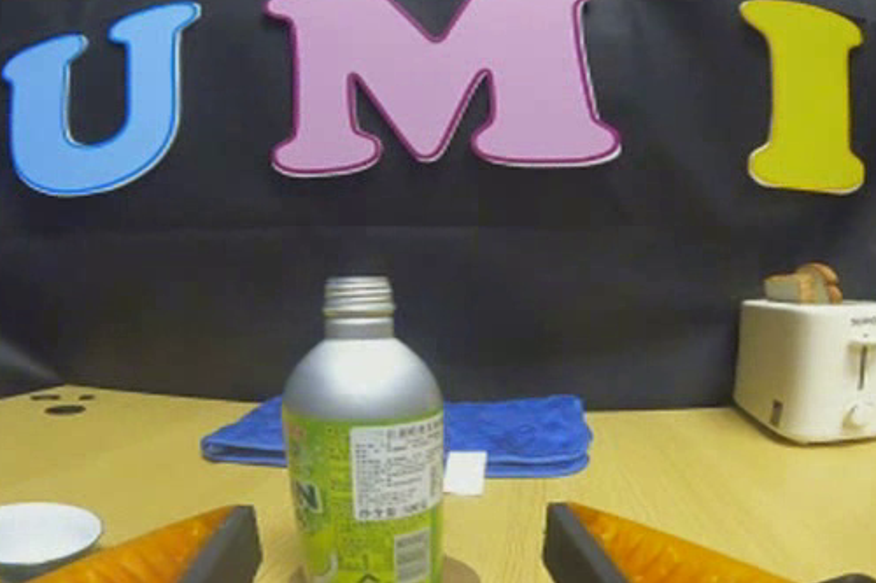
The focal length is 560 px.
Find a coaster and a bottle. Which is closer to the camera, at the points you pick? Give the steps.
Coaster: at (459, 582), depth ~ 27.1 cm
Bottle: at (367, 459), depth ~ 21.5 cm
Depths: 21.5 < 27.1
Answer: bottle
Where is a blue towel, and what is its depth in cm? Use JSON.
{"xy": [529, 433], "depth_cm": 48.5}
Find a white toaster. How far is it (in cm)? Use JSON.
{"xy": [819, 351], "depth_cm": 37.1}
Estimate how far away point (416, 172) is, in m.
0.57
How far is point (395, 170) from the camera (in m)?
0.57
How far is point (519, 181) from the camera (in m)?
0.55
